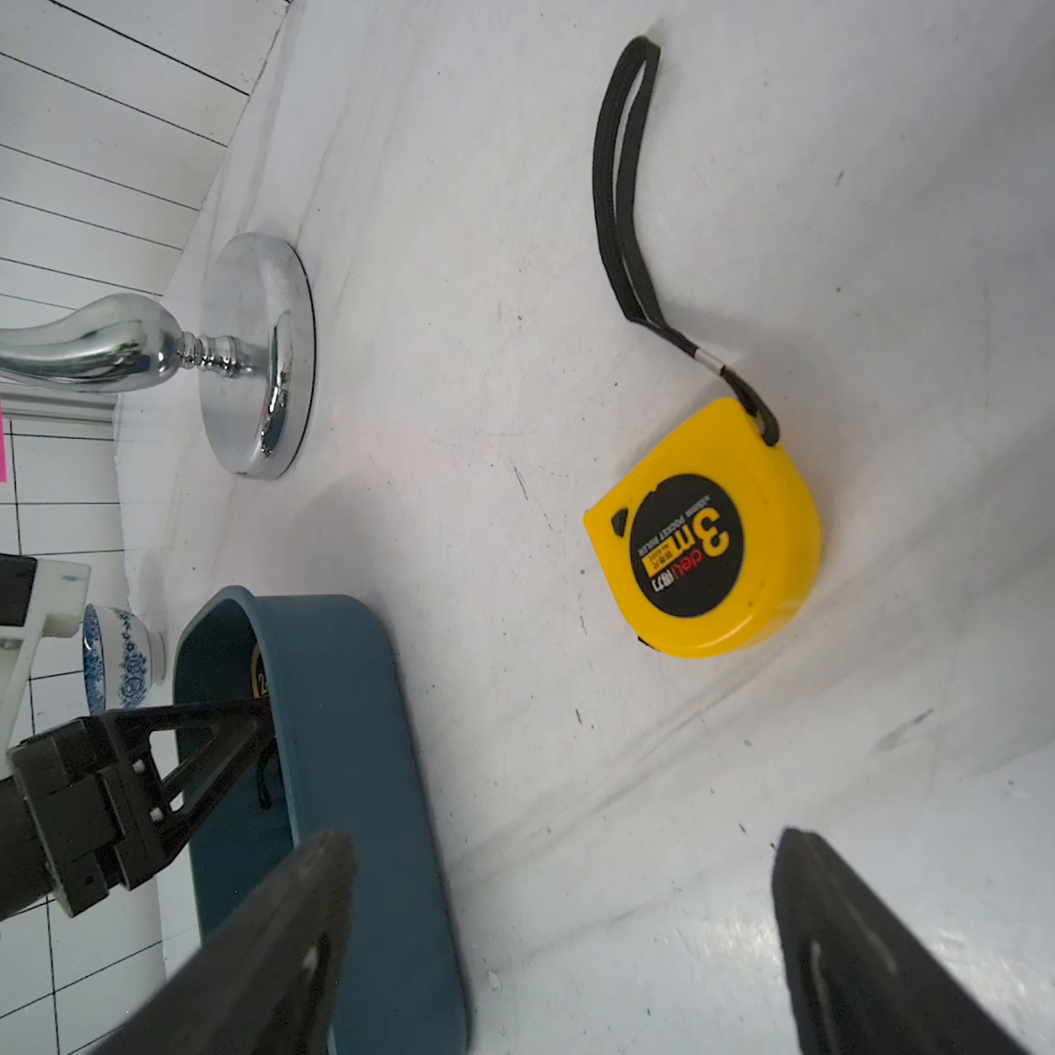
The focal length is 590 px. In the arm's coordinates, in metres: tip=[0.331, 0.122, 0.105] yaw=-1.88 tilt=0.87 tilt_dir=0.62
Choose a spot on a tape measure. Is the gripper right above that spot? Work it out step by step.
Tape measure: at (705, 529)
Going straight down, the gripper lands at: (795, 734)
Gap right in the image: about -0.012 m
Gap up in the image: about 0.052 m
Image right, in the arm's axes = (cos(yaw), sin(yaw)) = (cos(-1.88), sin(-1.88)) = (-0.304, -0.953)
Image up, in the arm's axes = (-sin(yaw), cos(yaw)) = (0.953, -0.304)
Move = gap right * image right + gap up * image up = -0.012 * (-0.304, -0.953) + 0.052 * (0.953, -0.304) = (0.053, -0.004) m
Target = tip + move = (0.331, 0.122) + (0.053, -0.004) = (0.384, 0.118) m
Length of the move = sqrt(0.053^2 + (-0.004)^2) = 0.053 m
Lined up (within 0.02 m)? 0.053 >= 0.02, so no
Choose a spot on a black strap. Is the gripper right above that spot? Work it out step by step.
Black strap: at (612, 185)
Going straight down, the gripper lands at: (795, 734)
Gap right in the image: about -0.056 m
Gap up in the image: about 0.156 m
Image right, in the arm's axes = (cos(yaw), sin(yaw)) = (cos(-1.88), sin(-1.88)) = (-0.304, -0.953)
Image up, in the arm's axes = (-sin(yaw), cos(yaw)) = (0.953, -0.304)
Move = gap right * image right + gap up * image up = -0.056 * (-0.304, -0.953) + 0.156 * (0.953, -0.304) = (0.166, 0.006) m
Target = tip + move = (0.331, 0.122) + (0.166, 0.006) = (0.497, 0.128) m
Length of the move = sqrt(0.166^2 + 0.006^2) = 0.166 m
Lined up (within 0.02 m)? 0.166 >= 0.02, so no
